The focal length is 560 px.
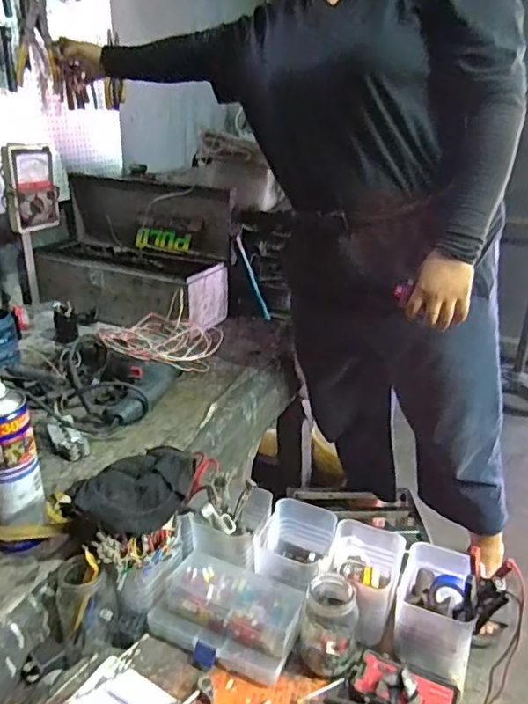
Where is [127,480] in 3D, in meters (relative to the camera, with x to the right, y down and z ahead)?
(-0.165, 0.155, 0.670)

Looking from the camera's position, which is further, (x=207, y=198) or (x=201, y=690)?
(x=207, y=198)

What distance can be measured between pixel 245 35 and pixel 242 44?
0.67 inches

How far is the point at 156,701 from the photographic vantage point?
0.595m

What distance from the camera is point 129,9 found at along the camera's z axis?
1.647m

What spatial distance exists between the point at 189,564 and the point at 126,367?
0.435 m

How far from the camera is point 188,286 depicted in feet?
4.062

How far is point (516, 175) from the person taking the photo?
2026 mm

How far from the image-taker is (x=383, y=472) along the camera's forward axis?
126.3cm

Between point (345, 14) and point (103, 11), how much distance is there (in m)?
0.906

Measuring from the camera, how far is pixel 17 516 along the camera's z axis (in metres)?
0.667

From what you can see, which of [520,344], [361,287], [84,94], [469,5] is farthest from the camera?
[520,344]

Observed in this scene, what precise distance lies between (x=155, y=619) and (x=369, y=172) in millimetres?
711

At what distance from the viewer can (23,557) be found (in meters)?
0.687

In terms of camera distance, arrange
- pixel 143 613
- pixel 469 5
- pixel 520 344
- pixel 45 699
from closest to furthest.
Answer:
pixel 45 699 < pixel 143 613 < pixel 469 5 < pixel 520 344

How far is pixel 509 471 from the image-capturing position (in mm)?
1737

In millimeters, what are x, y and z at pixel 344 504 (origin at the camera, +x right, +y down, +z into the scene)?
(201, 381, 1387)

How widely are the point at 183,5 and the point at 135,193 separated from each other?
0.813 meters

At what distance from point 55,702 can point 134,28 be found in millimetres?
1745

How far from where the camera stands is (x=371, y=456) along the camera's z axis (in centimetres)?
126.0

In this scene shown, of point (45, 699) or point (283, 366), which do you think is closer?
point (45, 699)

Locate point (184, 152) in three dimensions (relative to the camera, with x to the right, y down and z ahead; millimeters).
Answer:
(-290, -727, 2025)
